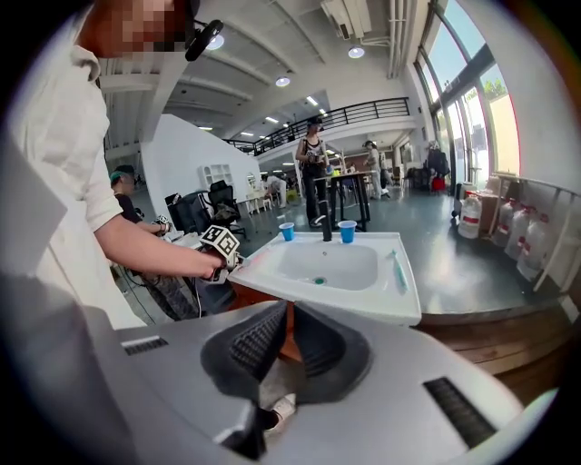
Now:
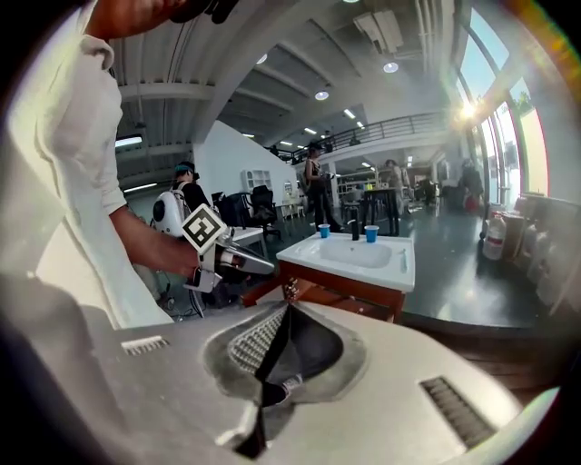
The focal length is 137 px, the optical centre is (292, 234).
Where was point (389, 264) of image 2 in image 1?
[379, 277]
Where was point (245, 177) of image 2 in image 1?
[202, 173]
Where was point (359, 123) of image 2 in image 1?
[321, 110]
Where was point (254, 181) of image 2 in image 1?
[213, 176]
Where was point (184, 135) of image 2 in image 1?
[132, 134]
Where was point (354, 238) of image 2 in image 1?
[326, 238]
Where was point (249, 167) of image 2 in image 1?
[206, 162]
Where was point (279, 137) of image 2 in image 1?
[238, 128]
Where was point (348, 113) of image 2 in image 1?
[310, 100]
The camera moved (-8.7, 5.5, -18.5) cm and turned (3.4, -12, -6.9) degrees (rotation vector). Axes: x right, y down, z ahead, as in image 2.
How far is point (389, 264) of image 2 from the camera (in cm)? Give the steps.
Same point in image 1: (379, 277)
Lens distortion: too large to triangulate
Depth: about 43.8 cm
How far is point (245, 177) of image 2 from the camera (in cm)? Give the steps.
Same point in image 1: (202, 173)
Lens distortion: too large to triangulate
Depth: about 375.4 cm
